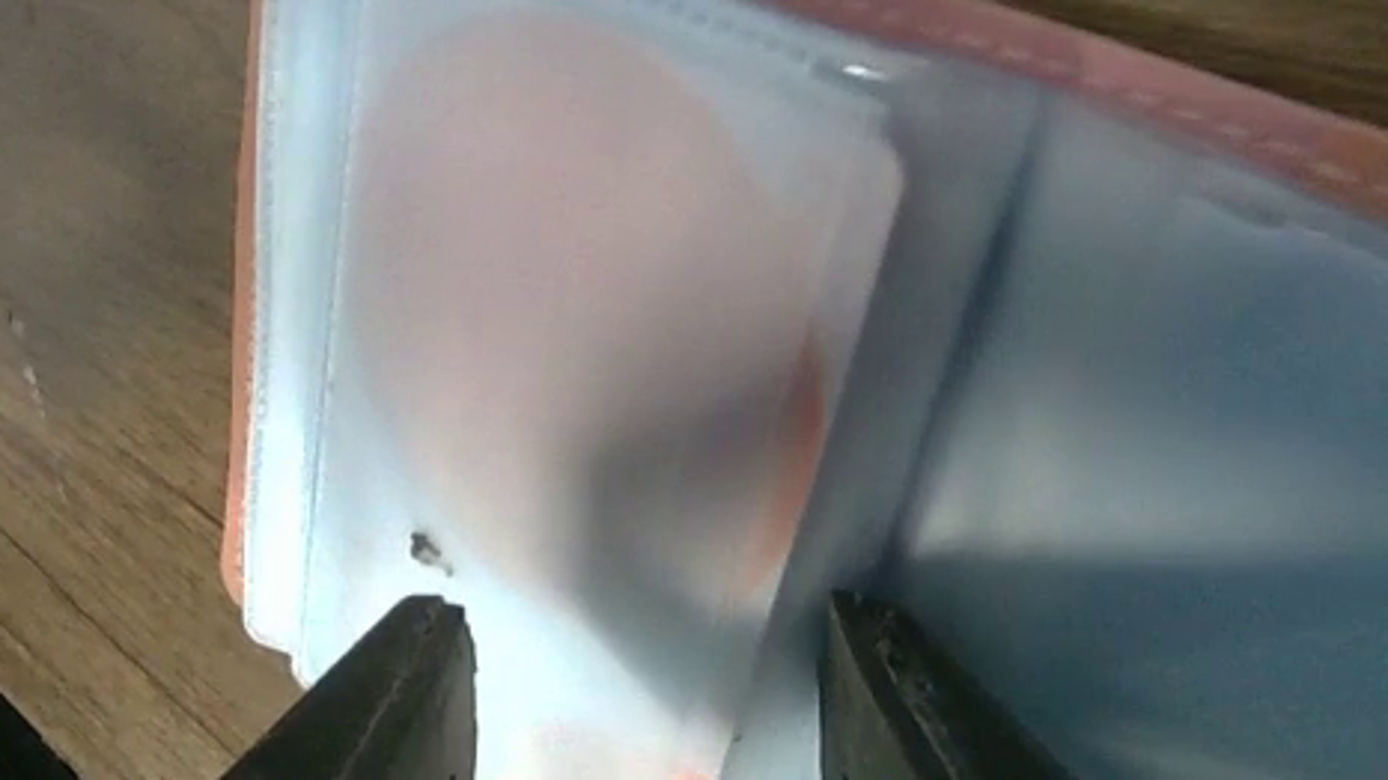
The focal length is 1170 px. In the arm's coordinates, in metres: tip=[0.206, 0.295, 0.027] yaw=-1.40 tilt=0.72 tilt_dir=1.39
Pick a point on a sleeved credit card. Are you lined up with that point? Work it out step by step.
Sleeved credit card: at (579, 311)
Spot straight below the gripper: (677, 651)
Gap right in the image ≈ -0.009 m
Gap up in the image ≈ 0.028 m
Image right, in the arm's axes = (cos(yaw), sin(yaw)) = (cos(-1.40), sin(-1.40)) = (0.170, -0.985)
Image up, in the arm's axes = (-sin(yaw), cos(yaw)) = (0.985, 0.170)
Move = gap right × image right + gap up × image up = -0.009 × (0.170, -0.985) + 0.028 × (0.985, 0.170) = (0.026, 0.014) m
Goal = tip + move = (0.206, 0.295) + (0.026, 0.014) = (0.232, 0.309) m
Length of the move = √(0.026² + 0.014²) = 0.030 m
Lined up (within 0.02 m)? 0.030 ≥ 0.02, so no
